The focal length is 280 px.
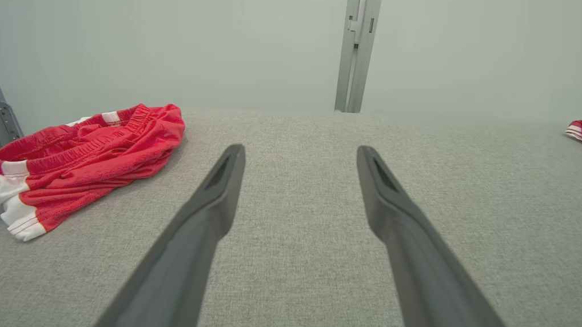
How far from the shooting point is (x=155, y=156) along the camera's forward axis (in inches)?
12.07

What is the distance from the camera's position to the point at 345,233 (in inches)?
10.30

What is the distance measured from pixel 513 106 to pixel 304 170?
2.743 feet

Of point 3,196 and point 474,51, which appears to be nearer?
point 3,196

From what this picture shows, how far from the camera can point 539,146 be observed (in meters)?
0.419

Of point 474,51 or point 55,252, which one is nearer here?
point 55,252

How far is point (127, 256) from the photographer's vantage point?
235 millimetres

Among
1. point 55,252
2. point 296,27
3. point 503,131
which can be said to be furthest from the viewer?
point 296,27

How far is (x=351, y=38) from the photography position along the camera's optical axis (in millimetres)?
711

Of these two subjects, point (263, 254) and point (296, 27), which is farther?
point (296, 27)

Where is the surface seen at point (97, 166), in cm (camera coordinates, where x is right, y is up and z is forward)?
(-19.2, -0.3, 27.4)

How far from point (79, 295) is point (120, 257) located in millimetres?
36

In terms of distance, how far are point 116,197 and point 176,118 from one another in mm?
123

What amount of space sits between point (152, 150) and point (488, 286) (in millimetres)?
336

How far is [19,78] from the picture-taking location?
76.0 cm

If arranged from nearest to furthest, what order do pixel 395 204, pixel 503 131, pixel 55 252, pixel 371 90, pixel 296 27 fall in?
pixel 395 204 → pixel 55 252 → pixel 503 131 → pixel 296 27 → pixel 371 90

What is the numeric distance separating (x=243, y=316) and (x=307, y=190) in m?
0.138

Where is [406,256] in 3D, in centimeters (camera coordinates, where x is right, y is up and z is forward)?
(2.9, -2.3, 7.1)

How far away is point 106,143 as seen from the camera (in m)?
0.287

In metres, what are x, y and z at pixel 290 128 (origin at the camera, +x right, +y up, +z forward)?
(0.000, 0.054, 0.422)

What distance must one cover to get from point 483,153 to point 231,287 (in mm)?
373

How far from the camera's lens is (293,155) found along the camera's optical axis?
359 millimetres

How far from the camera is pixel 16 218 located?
24.4 cm
